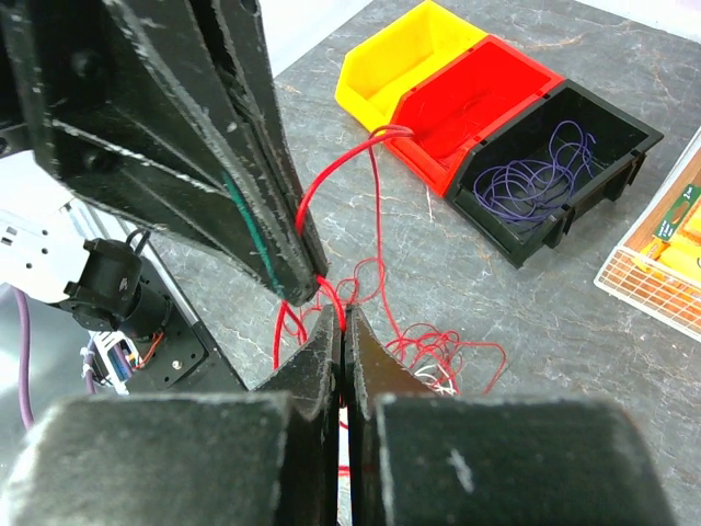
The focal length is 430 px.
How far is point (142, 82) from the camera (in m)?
0.105
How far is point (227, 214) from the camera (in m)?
0.119
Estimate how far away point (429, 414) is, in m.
0.037
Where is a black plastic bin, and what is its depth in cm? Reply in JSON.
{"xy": [624, 139], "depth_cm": 43.7}
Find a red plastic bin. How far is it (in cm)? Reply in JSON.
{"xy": [468, 99], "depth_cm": 57.2}
